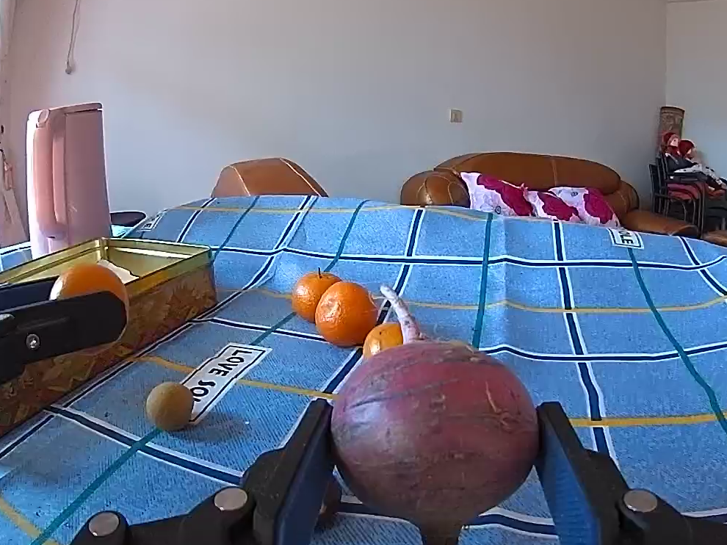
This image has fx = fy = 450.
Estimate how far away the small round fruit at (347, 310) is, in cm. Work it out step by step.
Real span ≈ 4.5 cm
Endpoints: (331, 343), (360, 286)
Span in the image = sqrt((360 - 331)^2 + (343 - 286)^2) = 64 px
Depth = focal length * real span / span in the image = 450 * 4.5 / 64 = 31.6 cm
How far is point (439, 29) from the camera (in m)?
2.693
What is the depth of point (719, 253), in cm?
42.4
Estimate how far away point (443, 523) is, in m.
0.093
